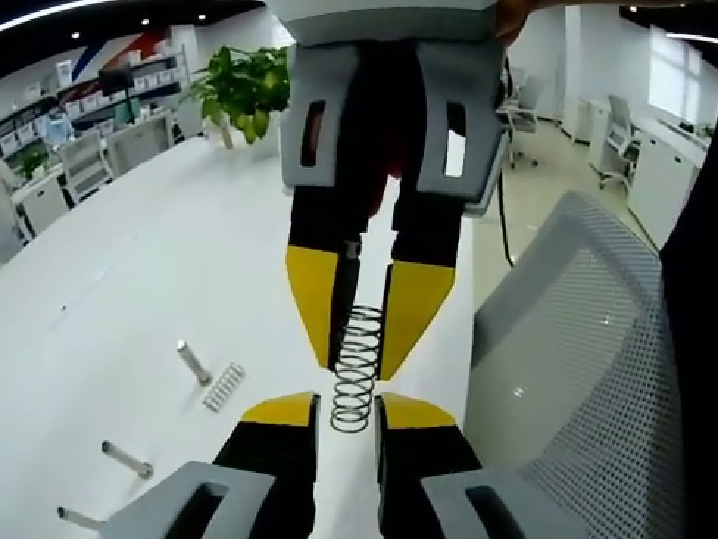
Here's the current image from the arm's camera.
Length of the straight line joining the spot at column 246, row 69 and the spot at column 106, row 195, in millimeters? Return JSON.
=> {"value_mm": 633}
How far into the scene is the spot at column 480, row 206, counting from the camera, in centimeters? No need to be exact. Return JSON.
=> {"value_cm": 10}
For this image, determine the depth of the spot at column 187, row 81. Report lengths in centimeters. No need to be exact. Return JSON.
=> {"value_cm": 492}
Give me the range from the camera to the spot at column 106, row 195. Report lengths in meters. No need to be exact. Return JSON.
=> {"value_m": 0.76}
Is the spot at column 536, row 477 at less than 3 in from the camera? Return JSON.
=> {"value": false}
